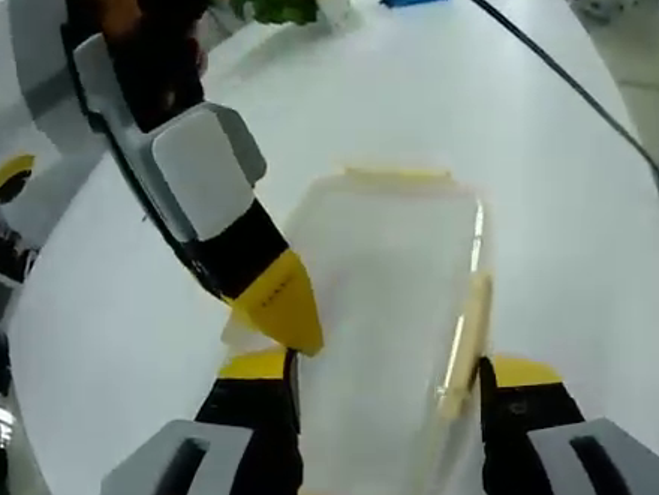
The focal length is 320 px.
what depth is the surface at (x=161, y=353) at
26.3 cm.

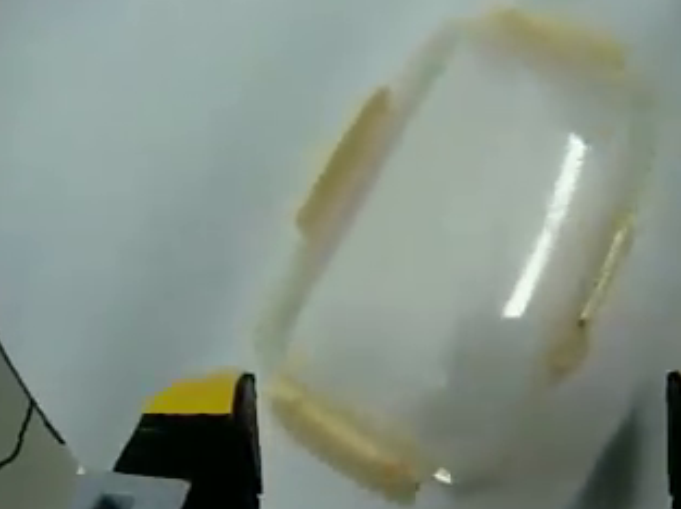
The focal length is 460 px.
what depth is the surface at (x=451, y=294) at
16.7 cm.

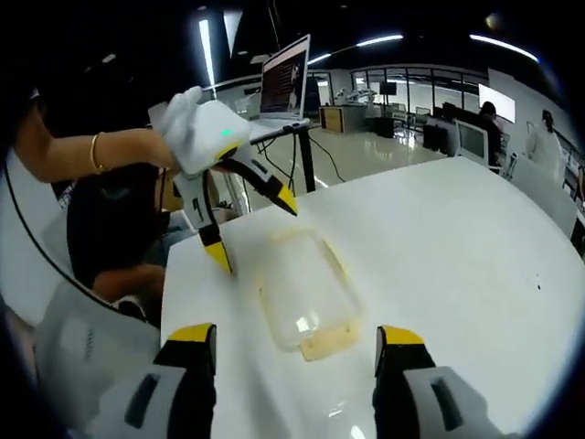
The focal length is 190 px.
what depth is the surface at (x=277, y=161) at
278.0 cm.

